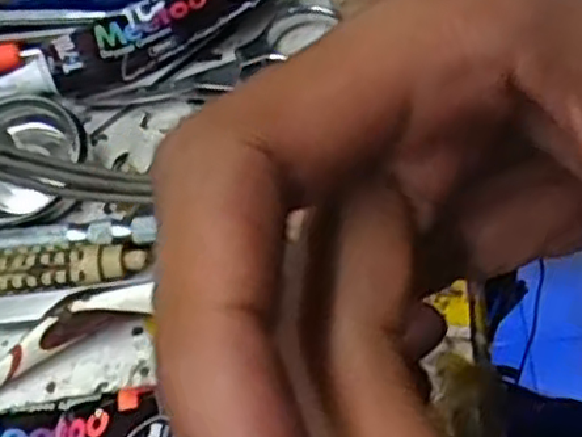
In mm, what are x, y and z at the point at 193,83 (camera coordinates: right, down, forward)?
(-32, -45, 285)

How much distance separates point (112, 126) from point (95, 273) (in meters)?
0.061

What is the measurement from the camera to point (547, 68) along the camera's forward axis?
109 mm

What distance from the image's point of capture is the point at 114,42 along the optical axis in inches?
11.47

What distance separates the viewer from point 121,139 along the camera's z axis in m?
0.283

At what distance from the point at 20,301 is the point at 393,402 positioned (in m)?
0.171

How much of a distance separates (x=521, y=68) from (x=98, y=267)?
168 millimetres

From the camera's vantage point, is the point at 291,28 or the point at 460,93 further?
the point at 291,28

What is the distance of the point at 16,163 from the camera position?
215 millimetres

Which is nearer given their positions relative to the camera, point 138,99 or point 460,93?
point 460,93

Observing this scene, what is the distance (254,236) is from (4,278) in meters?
0.176

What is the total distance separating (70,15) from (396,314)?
232mm

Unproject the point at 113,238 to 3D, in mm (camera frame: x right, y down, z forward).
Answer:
(-51, 5, 255)

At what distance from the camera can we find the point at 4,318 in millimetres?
249

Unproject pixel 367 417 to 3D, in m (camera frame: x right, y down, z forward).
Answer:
(0.009, 0.023, 0.101)

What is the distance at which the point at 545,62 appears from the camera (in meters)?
0.109

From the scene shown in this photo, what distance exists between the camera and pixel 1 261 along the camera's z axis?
0.251m

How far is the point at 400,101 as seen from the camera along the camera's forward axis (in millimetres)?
104

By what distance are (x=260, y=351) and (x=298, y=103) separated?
0.098ft

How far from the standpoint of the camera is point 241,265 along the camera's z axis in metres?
0.089
